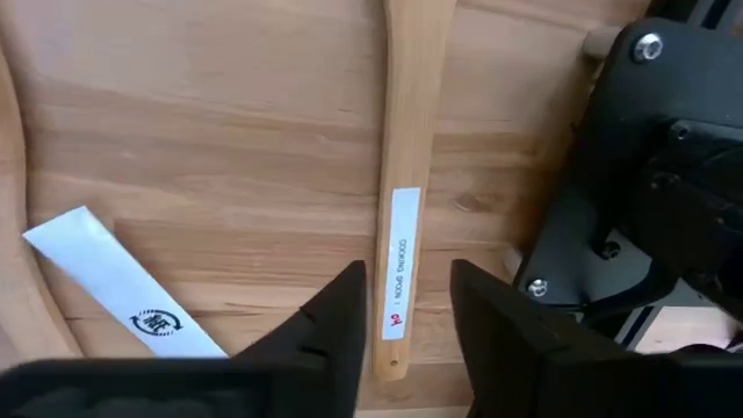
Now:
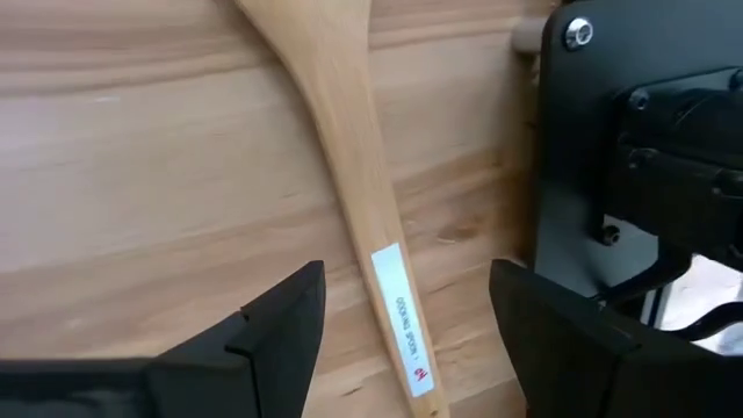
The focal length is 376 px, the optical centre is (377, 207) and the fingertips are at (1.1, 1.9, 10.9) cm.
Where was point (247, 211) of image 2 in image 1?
[304, 111]
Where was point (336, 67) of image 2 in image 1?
[423, 7]
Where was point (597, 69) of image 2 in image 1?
[652, 89]
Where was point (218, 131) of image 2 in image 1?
[304, 30]
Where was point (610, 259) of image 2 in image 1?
[601, 273]
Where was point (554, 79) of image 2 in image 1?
[610, 87]
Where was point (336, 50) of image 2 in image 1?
out of view
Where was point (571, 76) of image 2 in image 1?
[626, 88]
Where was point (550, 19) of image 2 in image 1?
[626, 28]
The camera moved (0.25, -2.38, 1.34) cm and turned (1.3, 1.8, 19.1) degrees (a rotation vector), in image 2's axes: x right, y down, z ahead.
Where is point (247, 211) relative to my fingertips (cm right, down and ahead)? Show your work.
Match in image 1: (304, 111)
Lens distortion: small
With the camera's turn undone = (304, 111) rotated by (-1.3, -1.8, -19.1) degrees = (266, 150)
Shift in y = 150 - 211 = -61 px
Pixels from centre = 150 - 207 = -57 px
Depth = (focal length * move down - pixels from centre * move ahead) / shift = (376 * (-2.38) - (-57) * 1.34) / (-61) = (-894.88 - (-76.38)) / (-61) = -818.5 / (-61) = 13.4 cm
Right of the camera = (x - centre x) * depth / focal length = (247 - 377) * 13.4 / 376 = -4.6 cm
Down from the camera = (y - centre y) * depth / focal length = (211 - 207) * 13.4 / 376 = 0.1 cm
Offset = (right, down, depth) - fingertips = (-4.6, 0.1, 13.4) - (1.1, 1.9, 10.9) = (-5.7, -1.8, 2.5) cm
Between the fingers? no
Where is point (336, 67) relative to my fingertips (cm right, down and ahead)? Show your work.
Match in image 1: (423, 7)
Lens distortion: small
With the camera's turn undone = (423, 7) rotated by (-1.3, -1.8, -19.1) degrees = (345, 16)
Shift in y = 16 - 67 = -51 px
Pixels from centre = 16 - 207 = -191 px
Depth = (focal length * move down - pixels from centre * move ahead) / shift = (376 * (-2.38) - (-191) * 1.34) / (-51) = (-894.88 - (-255.94)) / (-51) = -638.94 / (-51) = 12.5 cm
Right of the camera = (x - centre x) * depth / focal length = (336 - 377) * 12.5 / 376 = -1.4 cm
Down from the camera = (y - centre y) * depth / focal length = (67 - 207) * 12.5 / 376 = -4.7 cm
Offset = (right, down, depth) - fingertips = (-1.4, -4.7, 12.5) - (1.1, 1.9, 10.9) = (-2.5, -6.6, 1.6) cm
Between the fingers? no
